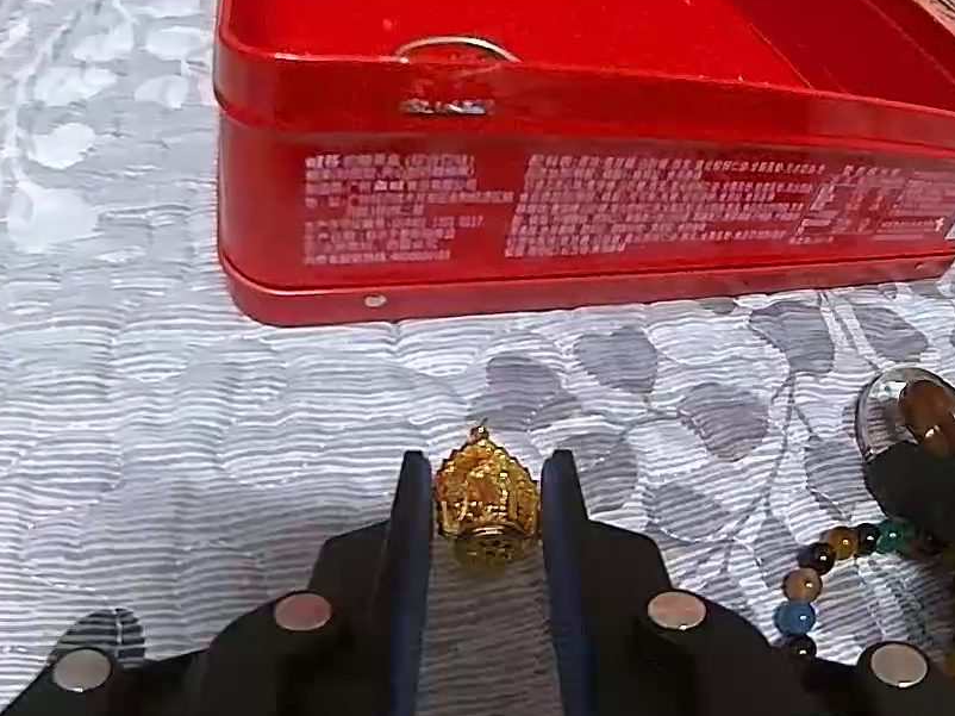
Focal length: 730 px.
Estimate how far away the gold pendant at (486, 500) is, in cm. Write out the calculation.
Real size ≈ 2.0 cm
Opposite edges: (448, 539), (522, 465)
Size in the image = sqrt((522 - 448)^2 + (539 - 465)^2) = 105 px
Depth = focal length * real size / size in the image = 730 * 2.0 / 105 = 13.9 cm
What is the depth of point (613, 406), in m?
0.164
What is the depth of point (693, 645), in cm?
6.7
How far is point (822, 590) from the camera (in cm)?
13.9
